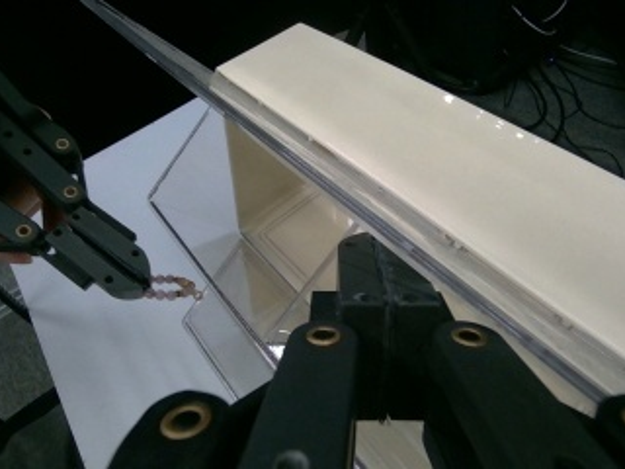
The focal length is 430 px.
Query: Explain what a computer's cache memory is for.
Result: Cache memory keeps frequently used data close to the processor so it can be reached more quickly.
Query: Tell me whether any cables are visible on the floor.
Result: Yes, several dark cables lie on the floor at the upper right.
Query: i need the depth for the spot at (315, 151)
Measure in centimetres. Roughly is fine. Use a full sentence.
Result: The camera is separated from the spot at (315, 151) by 20 cm.
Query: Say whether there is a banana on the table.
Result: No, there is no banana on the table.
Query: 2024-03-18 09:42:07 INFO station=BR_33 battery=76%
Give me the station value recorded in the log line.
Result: The station value is BR_33.
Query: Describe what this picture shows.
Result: Two dark robot grippers are working around a cream-coloured box with clear plastic parts on a white table, and the one on the left holds a small string of beads.
